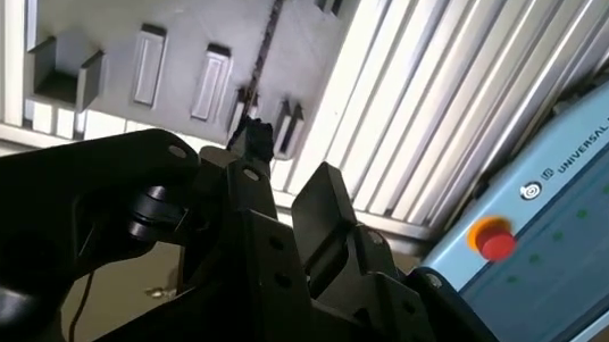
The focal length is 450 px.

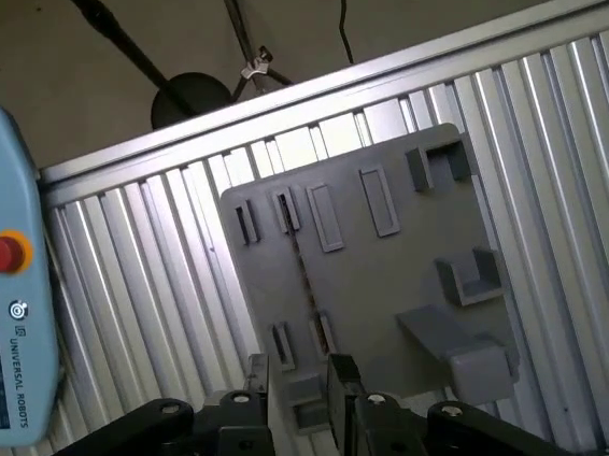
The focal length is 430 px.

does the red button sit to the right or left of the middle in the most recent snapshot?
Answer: left
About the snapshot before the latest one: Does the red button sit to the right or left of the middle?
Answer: right
